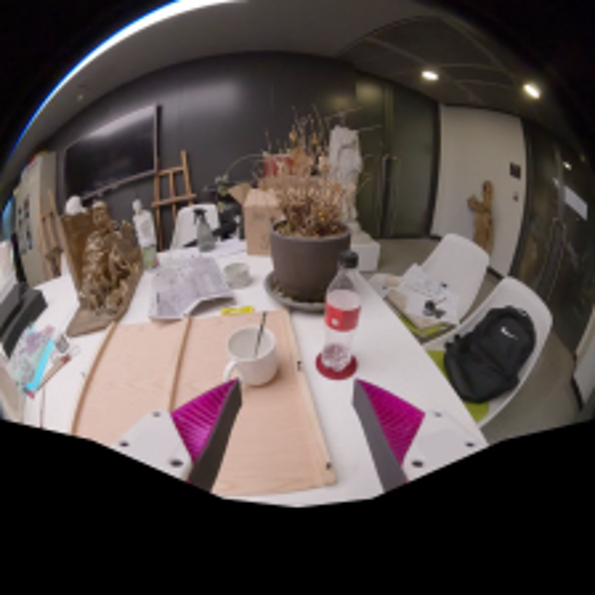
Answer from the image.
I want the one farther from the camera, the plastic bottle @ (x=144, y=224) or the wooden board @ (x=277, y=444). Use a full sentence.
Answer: Of the plastic bottle @ (x=144, y=224) and the wooden board @ (x=277, y=444), the one farther from the camera is the plastic bottle.
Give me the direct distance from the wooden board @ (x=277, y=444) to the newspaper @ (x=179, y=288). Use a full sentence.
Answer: From the wooden board @ (x=277, y=444) to the newspaper @ (x=179, y=288) it is 61.1 centimeters.
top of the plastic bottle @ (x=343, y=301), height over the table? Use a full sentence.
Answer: The top of the plastic bottle @ (x=343, y=301) is 23.9 centimeters above the table.
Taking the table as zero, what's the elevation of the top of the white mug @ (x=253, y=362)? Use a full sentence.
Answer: The top of the white mug @ (x=253, y=362) is 9.0 centimeters above the table.
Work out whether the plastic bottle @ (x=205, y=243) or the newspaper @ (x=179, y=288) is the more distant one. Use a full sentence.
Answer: Seen from the camera, of the plastic bottle @ (x=205, y=243) and the newspaper @ (x=179, y=288) the further one is the plastic bottle.
